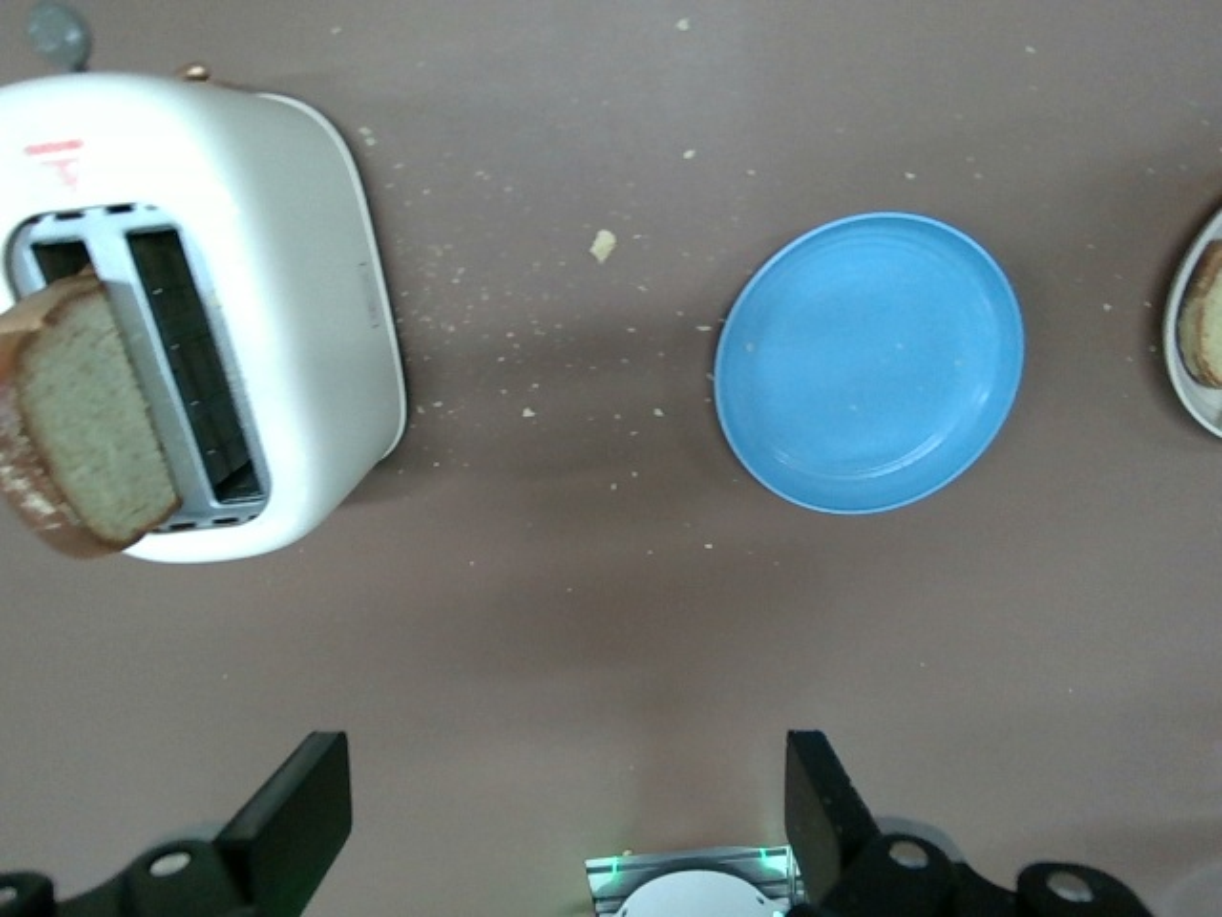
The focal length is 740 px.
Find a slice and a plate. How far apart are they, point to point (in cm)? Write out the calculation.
Slice: pixel (86, 478), depth ≈ 29.7 cm
Plate: pixel (867, 373), depth ≈ 49.4 cm
Gap in the image plane ≈ 38.8 cm
Depth gap = 49.4 − 29.7 = 19.7 cm
Total distance = √(gap in the image plane² + depth gap²) = √(38.8² + 19.7²) = 43.5 cm
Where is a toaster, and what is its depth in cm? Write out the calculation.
Position in the image: (210, 199)
Edges: (141, 74), (252, 554)
Apparent size = √((252 − 141)² + (554 − 74)²) = 493 px
Physical size ≈ 21.5 cm
Depth = focal length × physical size / apparent size = 740 × 21.5 / 493 = 32.3 cm
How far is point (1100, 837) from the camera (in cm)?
65.5
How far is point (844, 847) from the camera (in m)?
0.112
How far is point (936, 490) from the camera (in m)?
0.532
